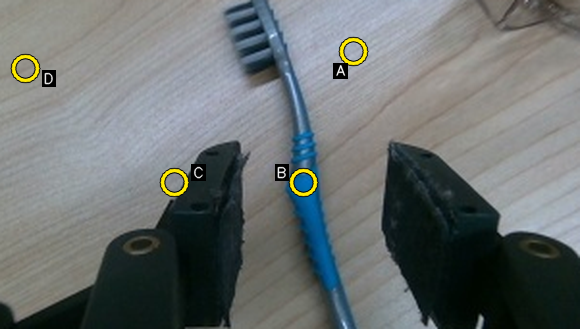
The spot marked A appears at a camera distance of fifteen centimetres.
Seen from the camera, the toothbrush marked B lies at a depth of fourteen centimetres.
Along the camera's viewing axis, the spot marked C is fifteen centimetres out.
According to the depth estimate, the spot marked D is fifteen centimetres from the camera.
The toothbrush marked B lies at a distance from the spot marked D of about twelve centimetres.
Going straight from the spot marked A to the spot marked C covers eight centimetres.
